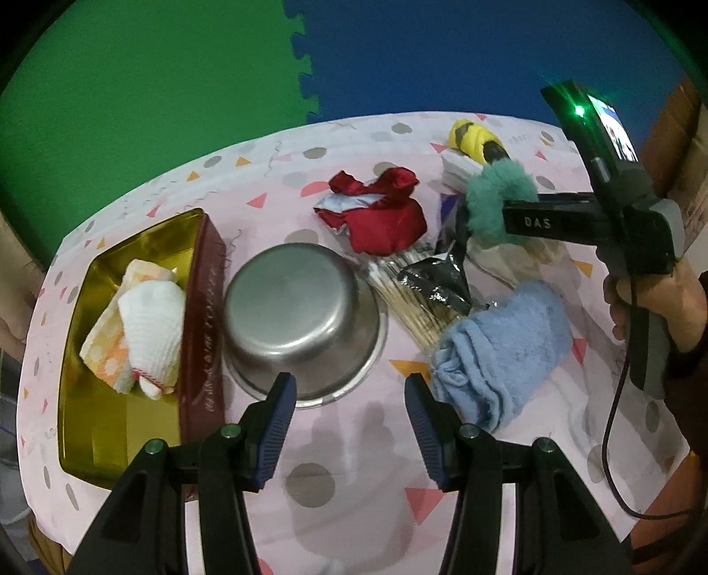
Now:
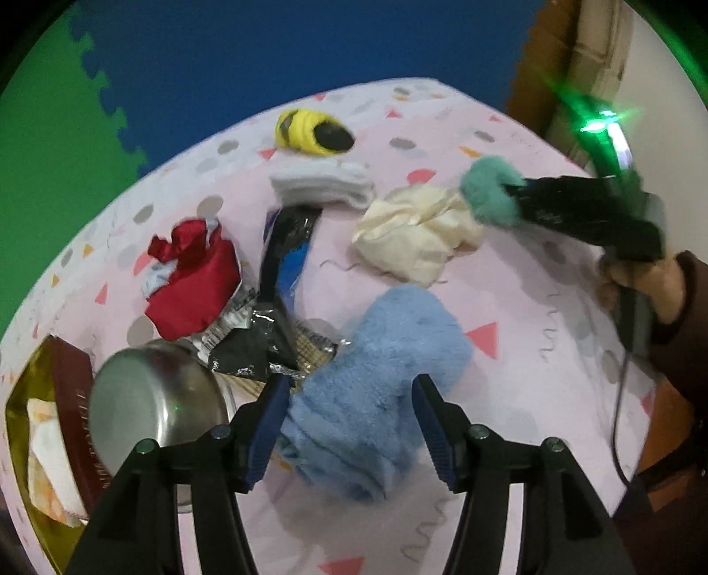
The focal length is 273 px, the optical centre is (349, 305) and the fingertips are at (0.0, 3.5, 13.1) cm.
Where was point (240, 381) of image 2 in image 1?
[400, 306]
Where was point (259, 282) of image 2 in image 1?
[437, 241]
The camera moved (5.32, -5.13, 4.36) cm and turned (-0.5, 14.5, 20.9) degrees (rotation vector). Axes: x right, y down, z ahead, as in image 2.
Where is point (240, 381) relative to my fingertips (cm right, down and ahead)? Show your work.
Match in image 1: (400, 306)
Lens distortion: too large to triangulate
Depth by eye: about 14.6 cm
Right of the camera: about -6.4 cm
Down from the camera: about 4.4 cm
Offset = (right, down, depth) - fingertips = (-6.4, 4.4, 14.6) - (0.0, 3.5, 13.1) = (-6.4, 0.9, 1.5) cm
Between the fingers? no
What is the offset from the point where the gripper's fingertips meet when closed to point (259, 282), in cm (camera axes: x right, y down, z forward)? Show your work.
Match in image 1: (437, 241)
Lens distortion: too large to triangulate
Depth by eye: about 14.6 cm
Right of the camera: about -5.0 cm
Down from the camera: about -1.2 cm
Offset = (right, down, depth) - fingertips = (-5.0, -1.2, 14.6) - (0.0, 3.5, 13.1) = (-5.0, -4.7, 1.5) cm
Between the fingers? no
